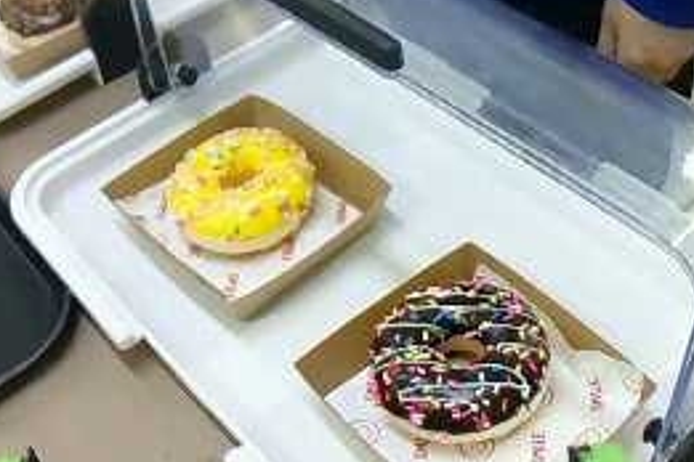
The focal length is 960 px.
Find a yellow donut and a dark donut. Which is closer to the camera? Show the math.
Yellow donut: at (240, 189), depth ≈ 58.6 cm
Dark donut: at (463, 349), depth ≈ 48.1 cm
Depths: 48.1 < 58.6
Answer: dark donut
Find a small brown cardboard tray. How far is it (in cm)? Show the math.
Location: (245, 282)
Edges: (169, 258), (328, 139)
Apparent span = √((328 − 169)² + (258 − 139)²) = 199 px
Physical span ≈ 12.6 cm
Depth = focal length × physical span / apparent span = 960 × 12.6 / 199 = 60.8 cm
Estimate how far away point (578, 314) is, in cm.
53.3
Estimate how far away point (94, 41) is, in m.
0.712
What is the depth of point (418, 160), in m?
0.638
